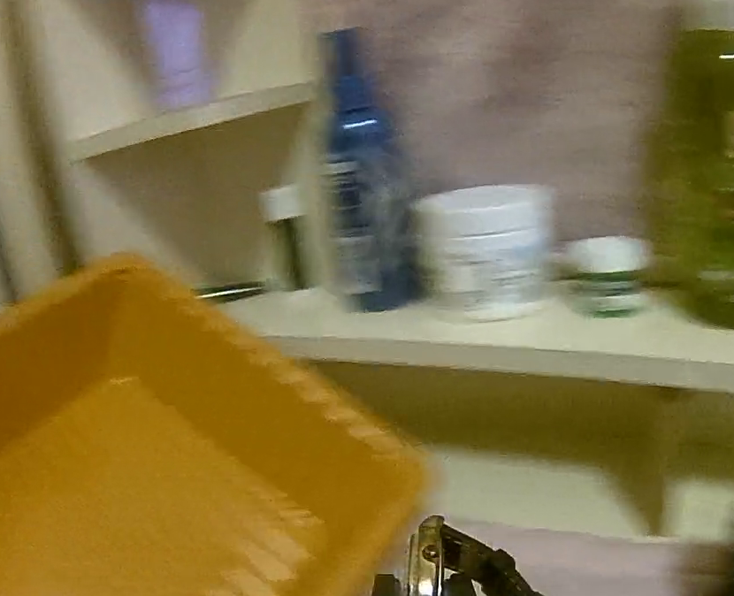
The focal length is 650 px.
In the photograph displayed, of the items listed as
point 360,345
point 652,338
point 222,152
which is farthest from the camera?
point 222,152

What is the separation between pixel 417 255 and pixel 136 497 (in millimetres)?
189

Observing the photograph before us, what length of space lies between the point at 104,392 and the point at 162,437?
0.042 metres

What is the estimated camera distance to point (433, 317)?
331mm

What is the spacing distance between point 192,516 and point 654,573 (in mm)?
218

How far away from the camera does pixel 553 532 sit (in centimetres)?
29.0

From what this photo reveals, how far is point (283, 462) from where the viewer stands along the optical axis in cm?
32.5

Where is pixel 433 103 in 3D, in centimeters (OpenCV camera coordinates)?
(3.4, -10.5, 34.4)

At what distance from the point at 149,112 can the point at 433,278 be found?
0.239 meters

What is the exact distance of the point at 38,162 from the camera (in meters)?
0.537

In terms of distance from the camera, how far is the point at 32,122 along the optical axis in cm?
52.8

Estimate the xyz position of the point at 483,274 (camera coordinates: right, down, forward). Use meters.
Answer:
(0.054, -0.011, 0.307)

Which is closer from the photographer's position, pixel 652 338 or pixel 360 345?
pixel 652 338

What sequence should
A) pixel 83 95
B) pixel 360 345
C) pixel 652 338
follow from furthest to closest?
pixel 83 95 → pixel 360 345 → pixel 652 338

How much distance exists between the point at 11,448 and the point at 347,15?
0.287m

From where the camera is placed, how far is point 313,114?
400mm

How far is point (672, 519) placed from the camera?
0.289 metres

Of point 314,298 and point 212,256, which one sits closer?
point 314,298

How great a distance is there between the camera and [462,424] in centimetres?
41.0

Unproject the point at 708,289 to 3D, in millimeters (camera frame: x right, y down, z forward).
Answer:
(150, -9, 267)

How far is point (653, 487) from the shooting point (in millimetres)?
284

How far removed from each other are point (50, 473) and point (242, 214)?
0.743ft
